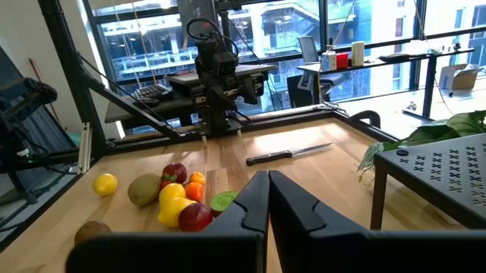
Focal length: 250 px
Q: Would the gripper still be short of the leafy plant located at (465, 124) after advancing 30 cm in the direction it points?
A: no
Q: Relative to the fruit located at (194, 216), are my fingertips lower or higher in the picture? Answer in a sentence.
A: In the picture, the fingertips appear higher than the fruit located at (194, 216).
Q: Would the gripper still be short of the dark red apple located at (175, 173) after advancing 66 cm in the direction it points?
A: no
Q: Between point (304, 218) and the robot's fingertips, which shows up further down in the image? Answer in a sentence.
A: In the image, point (304, 218) appears further down.
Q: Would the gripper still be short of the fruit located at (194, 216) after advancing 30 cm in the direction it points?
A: no
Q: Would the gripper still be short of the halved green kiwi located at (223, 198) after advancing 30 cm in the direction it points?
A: no
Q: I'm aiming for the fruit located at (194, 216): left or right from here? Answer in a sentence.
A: Relative to my fingers, the fruit located at (194, 216) is on my left.
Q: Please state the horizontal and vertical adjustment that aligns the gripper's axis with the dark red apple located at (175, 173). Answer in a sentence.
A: The sideways and vertical offset from the gripper's axis to the dark red apple located at (175, 173) is 154 mm to the left and 179 mm down.
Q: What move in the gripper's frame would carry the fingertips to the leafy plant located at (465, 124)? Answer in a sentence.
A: The fingertips will meet the leafy plant located at (465, 124) after a gripper-frame move of 234 mm to the right, 28 mm down and 167 mm forward.
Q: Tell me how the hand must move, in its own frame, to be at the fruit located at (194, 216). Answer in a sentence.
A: The TCP reaches the fruit located at (194, 216) after a tool-frame translation of 84 mm to the left, 165 mm down and 180 mm forward.
